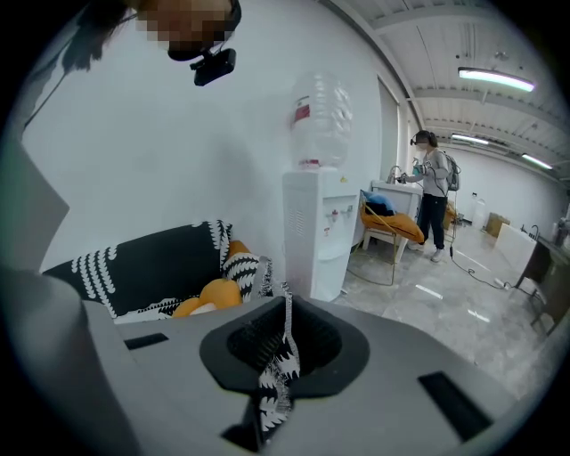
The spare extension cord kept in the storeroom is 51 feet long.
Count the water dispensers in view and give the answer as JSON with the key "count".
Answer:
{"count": 1}
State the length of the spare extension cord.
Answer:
The spare extension cord is 51 feet long.
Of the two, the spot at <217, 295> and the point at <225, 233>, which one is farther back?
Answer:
the point at <225, 233>
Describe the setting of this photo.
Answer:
It is a white-walled indoor room with a shiny tiled floor.
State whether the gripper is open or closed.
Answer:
The gripper looks closed on a strip of patterned fabric.
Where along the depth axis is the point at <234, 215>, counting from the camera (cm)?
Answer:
64.0 cm
